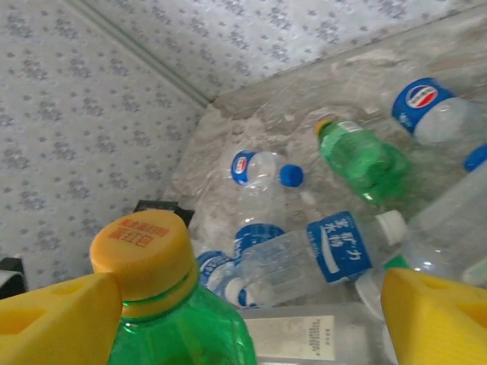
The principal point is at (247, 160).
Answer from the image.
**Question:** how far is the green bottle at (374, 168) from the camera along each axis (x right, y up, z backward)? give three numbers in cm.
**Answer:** (12.4, -0.8, -32.3)

